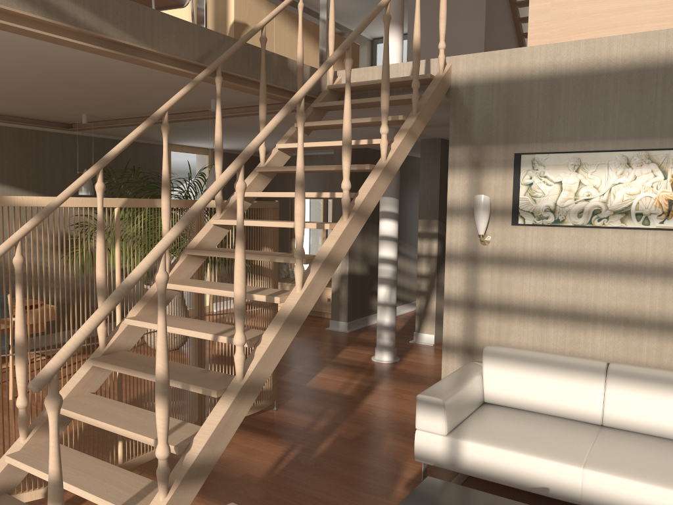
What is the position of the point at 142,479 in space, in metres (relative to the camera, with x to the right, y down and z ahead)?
(-0.79, 0.92, 2.36)

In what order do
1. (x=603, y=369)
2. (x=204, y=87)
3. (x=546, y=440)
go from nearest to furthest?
(x=546, y=440), (x=603, y=369), (x=204, y=87)

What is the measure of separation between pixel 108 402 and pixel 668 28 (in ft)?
12.7

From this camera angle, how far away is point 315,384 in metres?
5.26

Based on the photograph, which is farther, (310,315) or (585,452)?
(310,315)

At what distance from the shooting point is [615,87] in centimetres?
363

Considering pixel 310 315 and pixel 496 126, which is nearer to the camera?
pixel 496 126

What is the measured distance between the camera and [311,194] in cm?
338

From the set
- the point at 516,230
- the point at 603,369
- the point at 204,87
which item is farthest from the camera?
the point at 204,87

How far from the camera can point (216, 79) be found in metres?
3.55

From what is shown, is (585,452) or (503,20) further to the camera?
(503,20)

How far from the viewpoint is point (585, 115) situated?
3731mm

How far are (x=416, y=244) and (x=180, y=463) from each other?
7.17 meters

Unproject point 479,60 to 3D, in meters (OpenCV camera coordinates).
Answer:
(1.00, -1.35, 4.08)

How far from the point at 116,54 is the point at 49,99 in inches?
90.6

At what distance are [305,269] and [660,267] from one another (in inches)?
238

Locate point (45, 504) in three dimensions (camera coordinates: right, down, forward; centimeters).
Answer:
(-156, 135, 312)

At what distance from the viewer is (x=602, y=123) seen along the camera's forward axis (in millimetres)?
3683

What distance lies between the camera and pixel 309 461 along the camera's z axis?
12.1ft

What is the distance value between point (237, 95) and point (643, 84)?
2870mm

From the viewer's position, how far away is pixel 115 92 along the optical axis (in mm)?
4599

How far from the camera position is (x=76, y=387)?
2.84m

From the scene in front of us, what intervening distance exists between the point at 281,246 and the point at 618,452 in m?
6.86
